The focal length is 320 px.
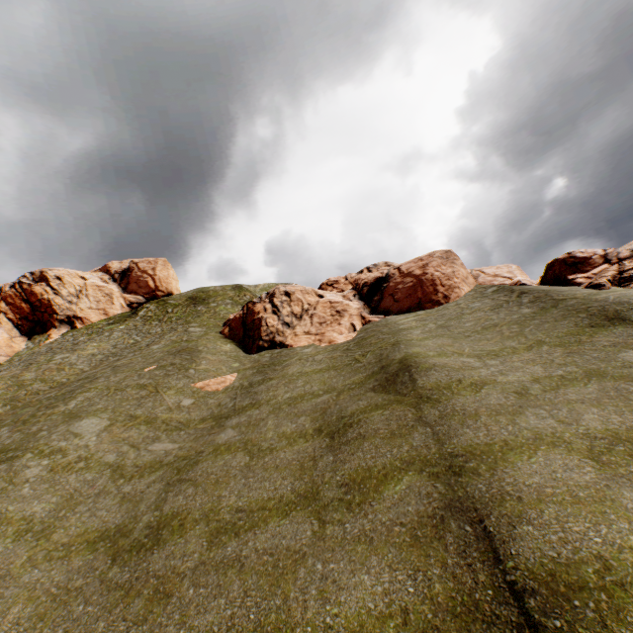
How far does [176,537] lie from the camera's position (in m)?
8.59

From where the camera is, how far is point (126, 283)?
178 feet

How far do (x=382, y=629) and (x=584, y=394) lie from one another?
8.19 m

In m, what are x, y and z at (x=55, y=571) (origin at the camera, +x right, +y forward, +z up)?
(-7.21, 8.75, -7.04)

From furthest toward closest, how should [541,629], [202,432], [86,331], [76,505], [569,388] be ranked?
[86,331] > [202,432] > [76,505] > [569,388] > [541,629]

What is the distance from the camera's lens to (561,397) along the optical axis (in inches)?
356

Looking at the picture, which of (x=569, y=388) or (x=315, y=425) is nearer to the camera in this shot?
(x=569, y=388)

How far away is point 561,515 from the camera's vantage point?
5.45 m

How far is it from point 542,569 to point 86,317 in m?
56.9

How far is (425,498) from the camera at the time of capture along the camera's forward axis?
269 inches

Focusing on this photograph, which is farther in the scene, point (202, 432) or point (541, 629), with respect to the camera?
point (202, 432)

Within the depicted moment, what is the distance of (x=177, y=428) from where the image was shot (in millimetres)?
15867

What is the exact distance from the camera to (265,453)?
11.3m

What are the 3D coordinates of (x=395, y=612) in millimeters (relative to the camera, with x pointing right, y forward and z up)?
(1274, 5129, -4800)

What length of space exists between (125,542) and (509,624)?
32.0 ft

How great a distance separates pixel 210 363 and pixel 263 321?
629 cm

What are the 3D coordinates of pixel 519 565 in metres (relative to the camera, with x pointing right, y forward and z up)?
(3.17, 4.94, -3.88)

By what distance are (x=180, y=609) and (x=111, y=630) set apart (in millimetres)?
1624

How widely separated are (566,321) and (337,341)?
1308cm

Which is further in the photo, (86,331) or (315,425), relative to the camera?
(86,331)

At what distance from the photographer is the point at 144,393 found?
778 inches

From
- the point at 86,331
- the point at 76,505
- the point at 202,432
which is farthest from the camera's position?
the point at 86,331

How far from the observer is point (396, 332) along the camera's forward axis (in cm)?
1992
